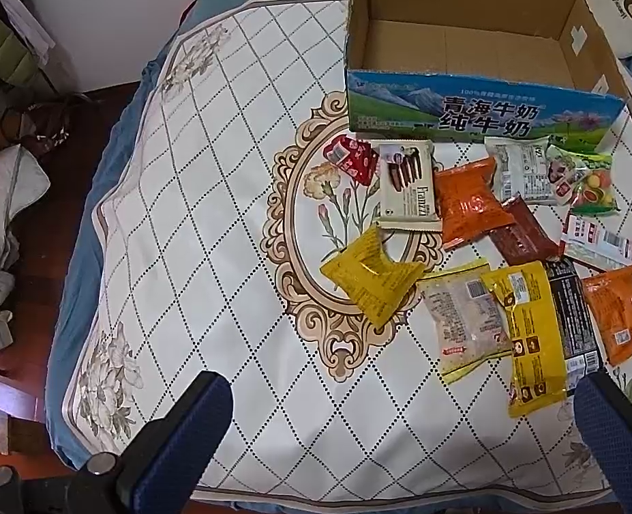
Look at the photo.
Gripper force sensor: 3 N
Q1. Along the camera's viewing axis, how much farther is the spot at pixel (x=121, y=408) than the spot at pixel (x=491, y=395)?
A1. ~6.6 cm

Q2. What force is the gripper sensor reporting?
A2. The gripper force sensor reports 3 N.

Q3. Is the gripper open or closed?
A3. It is open.

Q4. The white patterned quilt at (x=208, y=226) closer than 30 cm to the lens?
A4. no

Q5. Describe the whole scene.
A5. A white cloth with a diamond pattern and a floral medallion is spread out, with a group of colourful snack packets lying on its right side. An open cardboard box with a blue printed front stands behind the packets. Two dark gripper fingers reach in from the lower corners, and a reddish-brown floor shows on the left.

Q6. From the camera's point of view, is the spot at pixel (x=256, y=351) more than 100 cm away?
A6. no

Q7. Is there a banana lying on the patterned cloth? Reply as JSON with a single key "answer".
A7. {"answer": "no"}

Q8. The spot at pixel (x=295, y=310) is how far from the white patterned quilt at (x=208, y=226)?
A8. ~14.6 cm

